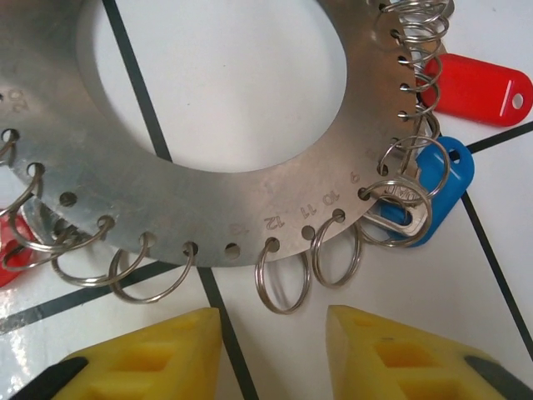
Input: With depth held fixed, what translation aligns the gripper with the red tag seen at (480, 92)?
Output: Right 0.081 m / up 0.054 m
Input: Which way is the blue tag seen at (430, 162) from the gripper, left or right?
Output: Right
Input: How far must you still advance to be level with the blue tag seen at (430, 162)?
Output: 0.043 m
Input: In the camera on the hand, the blue tag seen at (430, 162) is how much up or down from the gripper center line?
Output: Up 0.034 m
